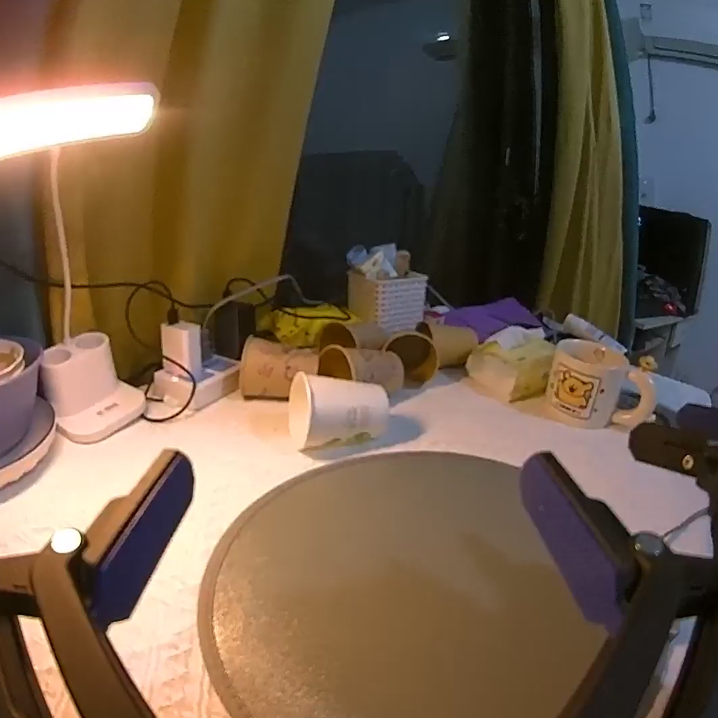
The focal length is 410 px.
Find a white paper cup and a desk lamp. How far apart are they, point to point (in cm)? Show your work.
White paper cup: at (328, 410), depth ≈ 35.7 cm
Desk lamp: at (92, 404), depth ≈ 37.3 cm
Difference across the image ≈ 25.6 cm
Depth difference = 37.3 - 35.7 = 1.6 cm
Distance = √(difference across the image² + depth difference²) = √(25.6² + 1.6²) = 25.6 cm
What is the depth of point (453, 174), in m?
1.204
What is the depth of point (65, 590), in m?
0.051
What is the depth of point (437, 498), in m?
0.316
